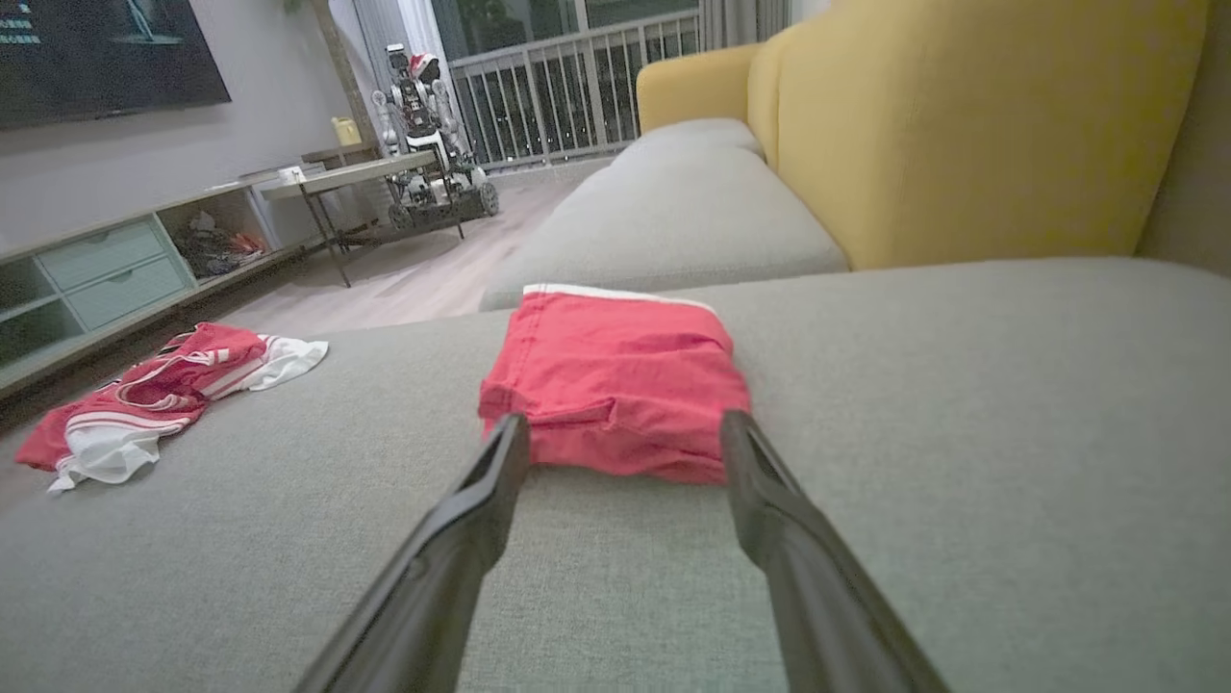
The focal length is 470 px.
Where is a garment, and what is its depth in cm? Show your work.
Pixel: (621, 381)
Edges: (495, 365), (748, 401)
Size in the image = sqrt((748 - 495)**2 + (401 - 365)**2) = 256 px
Physical size ~ 14.9 cm
Depth = focal length * physical size / size in the image = 470 * 14.9 / 256 = 27.4 cm
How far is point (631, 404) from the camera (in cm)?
23.4
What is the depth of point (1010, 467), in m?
0.227
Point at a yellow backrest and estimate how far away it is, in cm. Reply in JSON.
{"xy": [972, 123], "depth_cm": 50.1}
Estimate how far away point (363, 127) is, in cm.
314.3
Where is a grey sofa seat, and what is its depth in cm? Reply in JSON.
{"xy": [993, 396], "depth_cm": 26.8}
